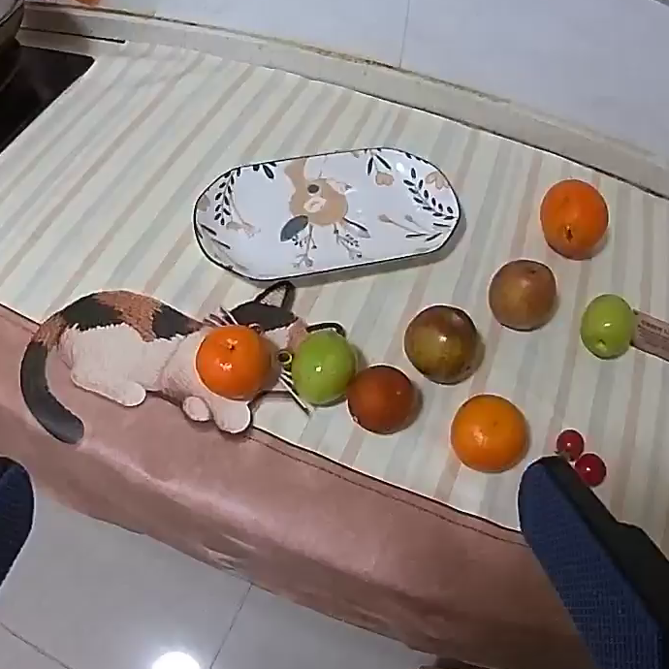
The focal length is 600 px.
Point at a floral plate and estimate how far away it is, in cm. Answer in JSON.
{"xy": [352, 208], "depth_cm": 63.1}
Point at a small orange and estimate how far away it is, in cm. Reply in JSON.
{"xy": [233, 362], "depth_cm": 48.7}
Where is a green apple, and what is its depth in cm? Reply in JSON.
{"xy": [610, 317], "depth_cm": 50.1}
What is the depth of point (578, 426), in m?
0.486
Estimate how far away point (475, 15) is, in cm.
61.7
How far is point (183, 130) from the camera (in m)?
0.725
